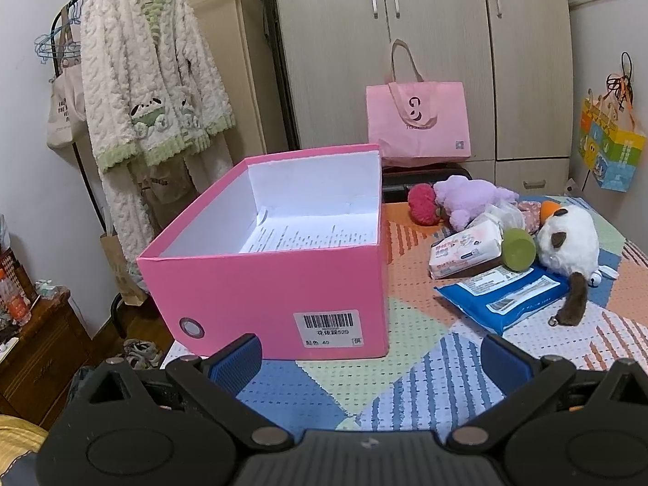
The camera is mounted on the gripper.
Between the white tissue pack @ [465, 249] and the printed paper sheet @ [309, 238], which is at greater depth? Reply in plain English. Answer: I'd go with the printed paper sheet.
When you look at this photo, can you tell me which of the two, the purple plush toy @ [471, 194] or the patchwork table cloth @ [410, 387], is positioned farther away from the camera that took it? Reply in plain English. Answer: The purple plush toy, it's more distant.
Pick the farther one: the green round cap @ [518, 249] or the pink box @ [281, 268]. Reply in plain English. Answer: The green round cap is deeper.
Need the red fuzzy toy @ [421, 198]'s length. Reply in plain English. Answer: 6.2 cm end to end.
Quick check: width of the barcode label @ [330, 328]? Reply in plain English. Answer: Something like 5.1 cm.
